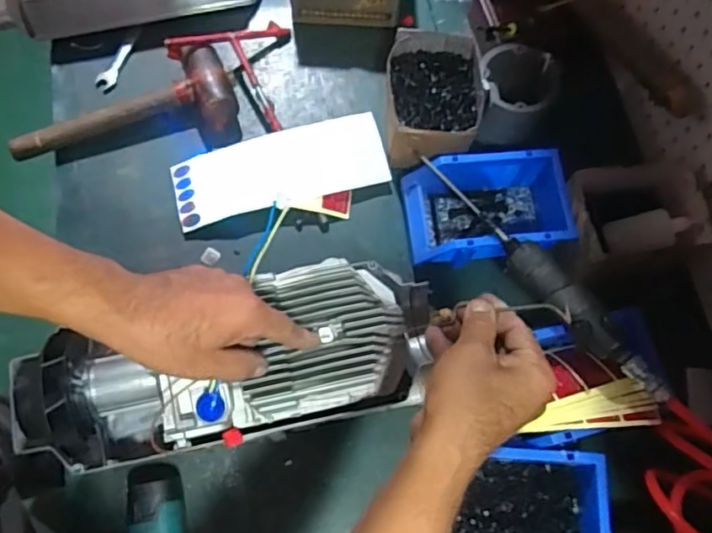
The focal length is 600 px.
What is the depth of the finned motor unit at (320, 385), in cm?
54.4
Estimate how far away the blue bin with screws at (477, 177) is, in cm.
71.2
